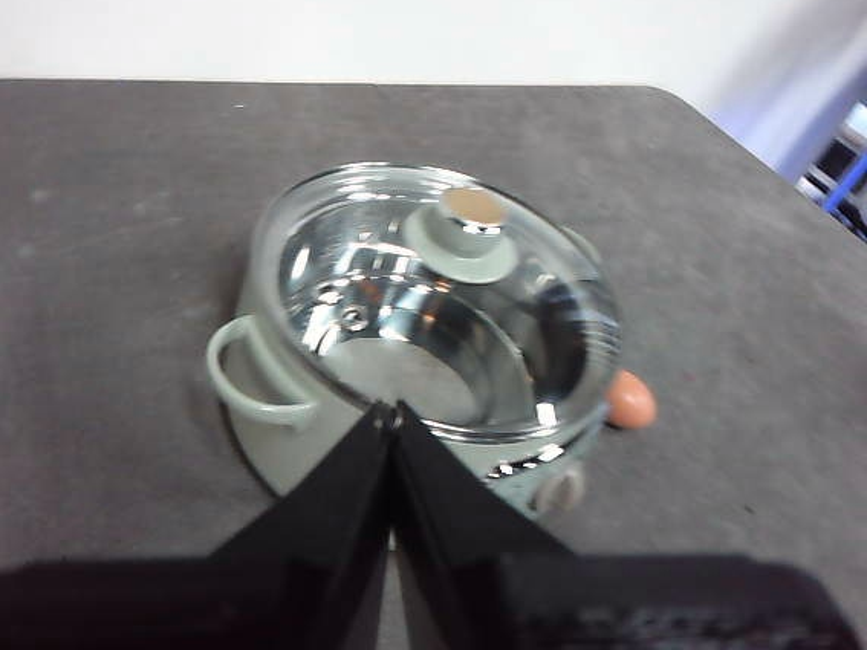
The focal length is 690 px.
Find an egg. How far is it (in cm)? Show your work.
Position in the image: (630, 399)
Endpoints: (631, 373), (631, 429)
Size in the image = 429 - 373 = 56 px
Physical size ≈ 4.4 cm
Distance from the camera = focal length × physical size / size in the image = 690 × 4.4 / 56 = 54.2 cm
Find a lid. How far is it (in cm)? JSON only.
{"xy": [441, 297], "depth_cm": 52.9}
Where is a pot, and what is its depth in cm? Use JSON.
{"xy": [272, 435], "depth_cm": 38.8}
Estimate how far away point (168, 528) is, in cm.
41.1
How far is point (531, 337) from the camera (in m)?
0.50
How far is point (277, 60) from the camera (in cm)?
82.0
